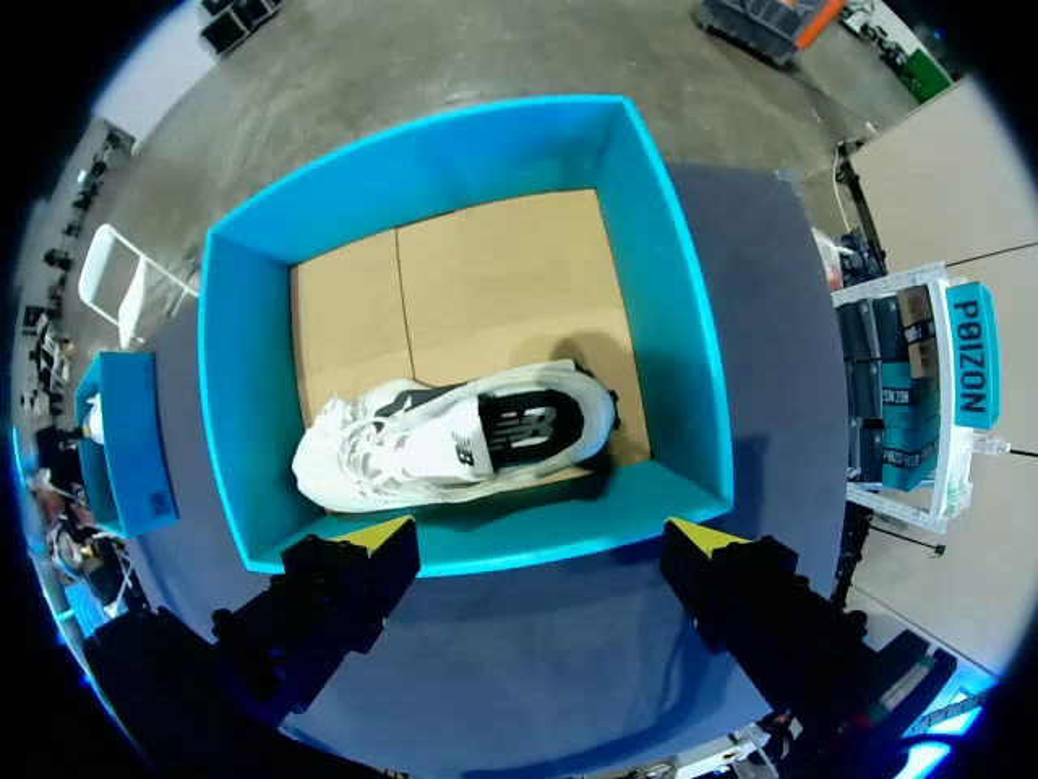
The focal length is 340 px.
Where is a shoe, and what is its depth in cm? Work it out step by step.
Location: (412, 445)
Opposite edges: (447, 387), (461, 500)
Size in pixels = √((461 − 447)² + (500 − 387)²) = 114 px
Physical size ≈ 8.0 cm
Depth = focal length × physical size ÷ size in pixels = 340 × 8.0 ÷ 114 = 23.9 cm
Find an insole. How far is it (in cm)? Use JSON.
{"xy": [527, 426], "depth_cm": 27.1}
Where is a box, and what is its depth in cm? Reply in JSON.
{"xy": [466, 158], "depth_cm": 22.4}
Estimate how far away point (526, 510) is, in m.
0.256
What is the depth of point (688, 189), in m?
0.318
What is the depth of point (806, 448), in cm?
33.1
